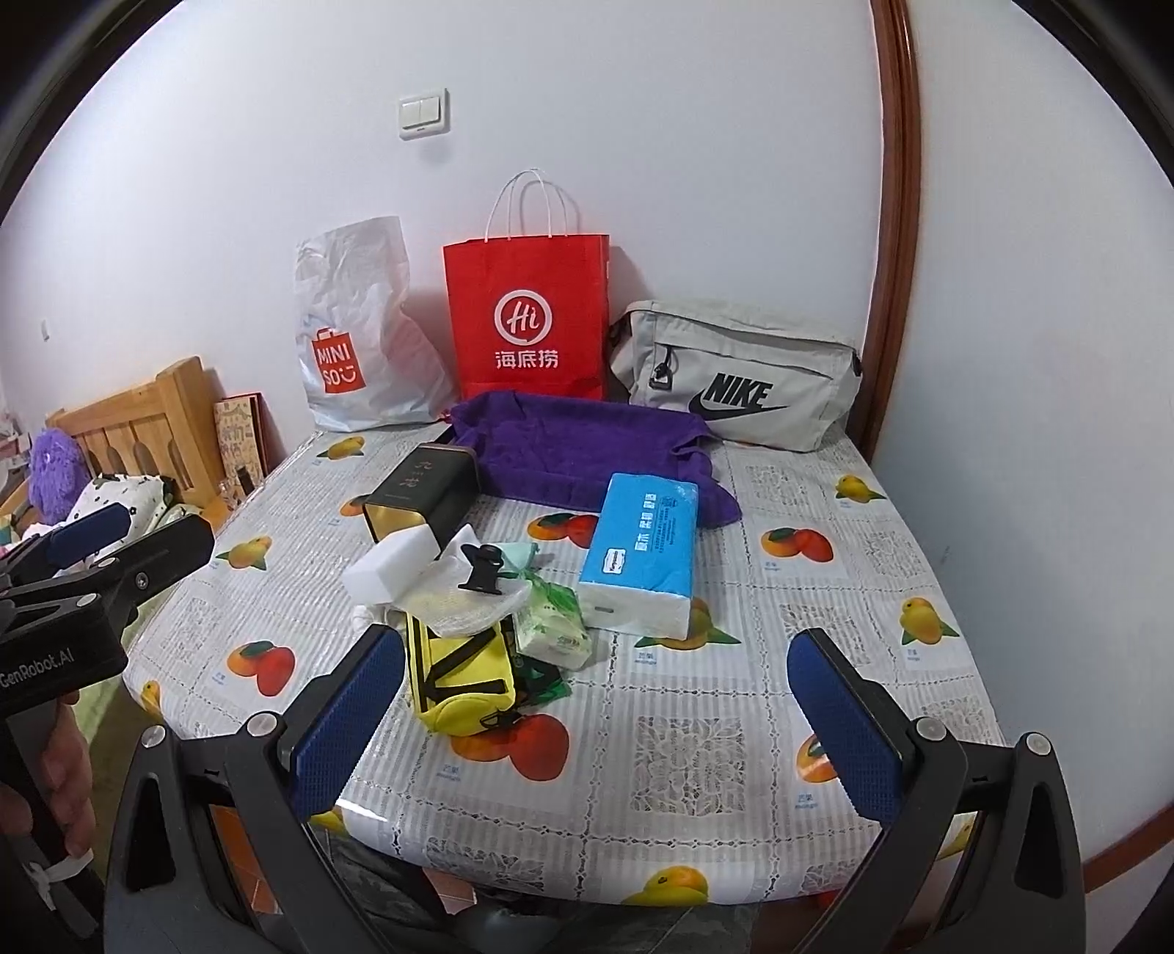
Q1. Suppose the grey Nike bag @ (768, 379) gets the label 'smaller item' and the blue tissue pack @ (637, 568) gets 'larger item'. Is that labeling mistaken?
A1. Yes.

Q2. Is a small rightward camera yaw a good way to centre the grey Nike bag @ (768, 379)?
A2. Yes.

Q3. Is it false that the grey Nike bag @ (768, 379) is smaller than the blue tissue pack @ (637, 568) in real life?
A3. Yes.

